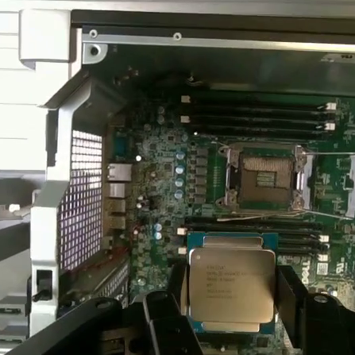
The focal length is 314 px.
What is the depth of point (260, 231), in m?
0.340
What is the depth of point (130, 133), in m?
0.341
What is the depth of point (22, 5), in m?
0.354
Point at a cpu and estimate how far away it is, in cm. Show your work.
Location: (231, 289)
Endpoints: (228, 331), (230, 233)
Size in the image = √((230 − 228)² + (331 − 233)²) = 98 px
Real size ≈ 4.3 cm
Distance = focal length × real size / size in the image = 314 × 4.3 / 98 = 13.8 cm
